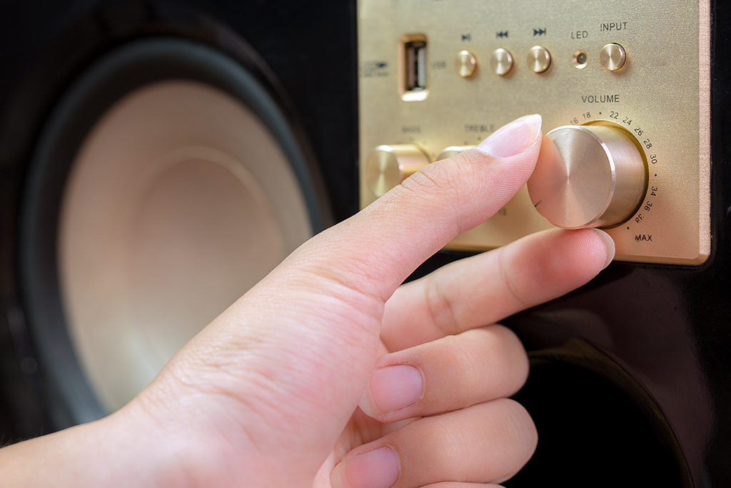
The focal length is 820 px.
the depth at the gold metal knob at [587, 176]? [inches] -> 9.4in
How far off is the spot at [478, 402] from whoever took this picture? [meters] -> 0.292m
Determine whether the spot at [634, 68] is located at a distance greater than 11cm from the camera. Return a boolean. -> True
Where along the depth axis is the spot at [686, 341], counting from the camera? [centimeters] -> 25.2cm
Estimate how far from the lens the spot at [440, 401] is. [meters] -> 0.281m
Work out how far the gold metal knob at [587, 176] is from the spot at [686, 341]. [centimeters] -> 6.1cm
